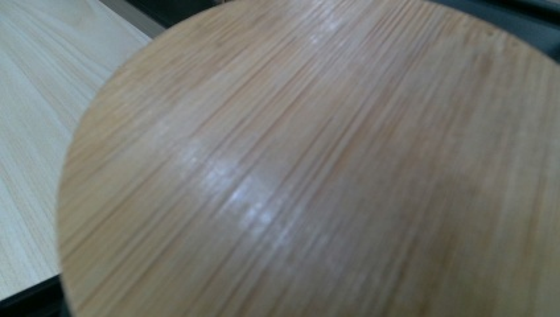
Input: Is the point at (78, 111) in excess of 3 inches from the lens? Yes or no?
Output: yes
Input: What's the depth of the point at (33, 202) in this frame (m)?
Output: The depth of the point at (33, 202) is 0.146 meters.
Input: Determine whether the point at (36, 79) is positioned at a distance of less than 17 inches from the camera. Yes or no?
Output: yes
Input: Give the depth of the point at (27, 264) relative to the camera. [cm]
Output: In camera coordinates, the point at (27, 264) has a depth of 13.0 centimeters.
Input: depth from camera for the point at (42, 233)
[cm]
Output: The z-distance from the camera to the point at (42, 233) is 13.8 centimeters.
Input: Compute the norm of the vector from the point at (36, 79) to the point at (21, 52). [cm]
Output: The 3D distance between the point at (36, 79) and the point at (21, 52) comes to 3.8 centimeters.
